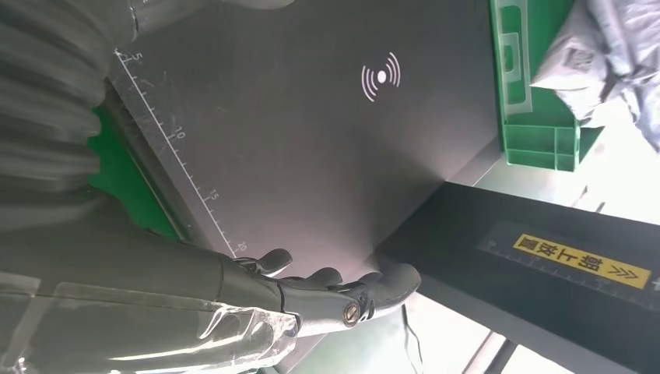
Tell me the distance from the viewpoint to point column 143, row 132.
A) 161 mm B) 334 mm
Answer: A
distance from point column 143, row 132 to point column 352, row 274?
A) 344 mm B) 593 mm C) 200 mm
Answer: C
What distance separates point column 156, row 159 from the camera?
A) 254 mm B) 383 mm C) 169 mm D) 113 mm
Answer: C
Does the gap between the lens and point column 352, row 274 exceed 600 mm?
A) Yes B) No
Answer: B
